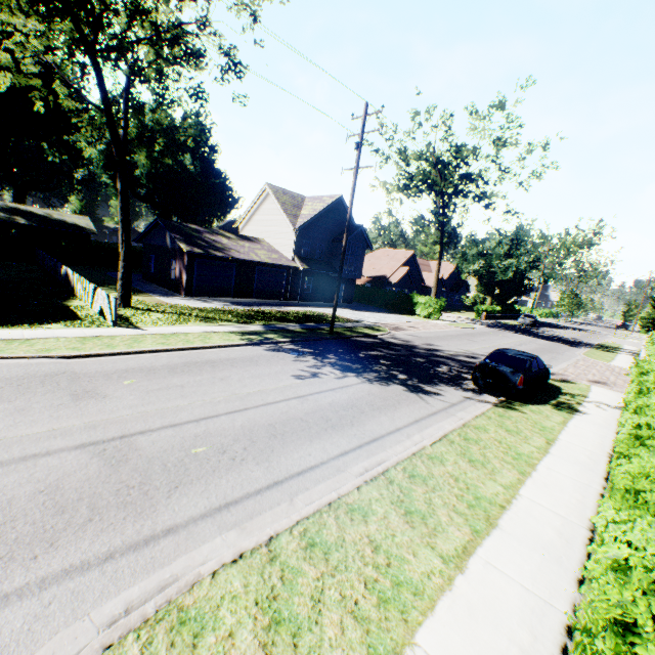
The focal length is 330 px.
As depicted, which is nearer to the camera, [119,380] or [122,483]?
[122,483]

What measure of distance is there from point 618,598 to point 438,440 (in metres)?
5.72

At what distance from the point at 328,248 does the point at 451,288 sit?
1252 inches

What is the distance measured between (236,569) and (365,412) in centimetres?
568

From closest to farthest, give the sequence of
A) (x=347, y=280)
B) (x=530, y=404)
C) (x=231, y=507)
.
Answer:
1. (x=231, y=507)
2. (x=530, y=404)
3. (x=347, y=280)

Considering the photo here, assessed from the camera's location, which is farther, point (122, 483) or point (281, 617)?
point (122, 483)

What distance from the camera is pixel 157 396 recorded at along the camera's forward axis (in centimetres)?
821

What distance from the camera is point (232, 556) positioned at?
4.09m

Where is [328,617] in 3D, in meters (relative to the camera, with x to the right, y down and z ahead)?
(0.01, 3.14, 3.54)

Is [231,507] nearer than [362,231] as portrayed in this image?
Yes

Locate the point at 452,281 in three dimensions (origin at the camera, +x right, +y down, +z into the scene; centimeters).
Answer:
(2223, -807, 5806)

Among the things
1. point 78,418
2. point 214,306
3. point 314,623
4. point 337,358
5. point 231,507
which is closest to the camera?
point 314,623

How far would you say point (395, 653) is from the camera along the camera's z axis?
3299 mm

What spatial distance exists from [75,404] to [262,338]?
8.64 meters

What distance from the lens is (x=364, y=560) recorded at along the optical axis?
432 cm

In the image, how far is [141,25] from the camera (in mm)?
12961

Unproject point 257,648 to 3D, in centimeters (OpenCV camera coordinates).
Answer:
(-68, 310, 316)

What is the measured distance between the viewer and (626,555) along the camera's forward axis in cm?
297

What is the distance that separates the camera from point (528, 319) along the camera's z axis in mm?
45281

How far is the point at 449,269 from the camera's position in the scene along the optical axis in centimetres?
5612

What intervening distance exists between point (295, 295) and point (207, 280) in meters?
9.33

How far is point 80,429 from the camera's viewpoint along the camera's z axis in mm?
6371

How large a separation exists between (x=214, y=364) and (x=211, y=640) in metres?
8.61
